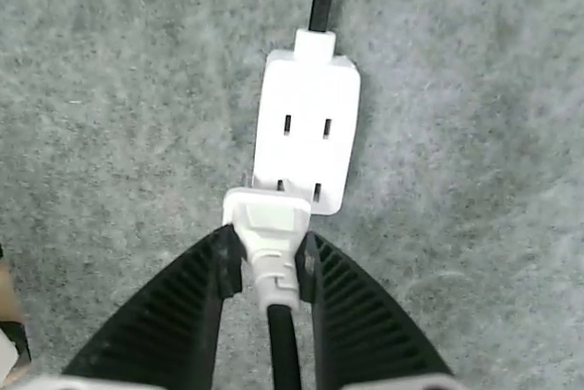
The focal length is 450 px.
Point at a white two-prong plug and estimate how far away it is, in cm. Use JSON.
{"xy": [264, 222], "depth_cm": 13.3}
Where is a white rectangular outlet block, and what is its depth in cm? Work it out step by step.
Location: (307, 128)
Edge pixels: (258, 115), (356, 127)
Span in the image = √((356 - 258)² + (127 - 115)²) = 99 px
True span ≈ 3.1 cm
Depth = focal length × true span / span in the image = 450 × 3.1 / 99 = 14.1 cm
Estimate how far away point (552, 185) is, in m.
0.162
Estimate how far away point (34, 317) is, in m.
0.195
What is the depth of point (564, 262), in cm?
17.7
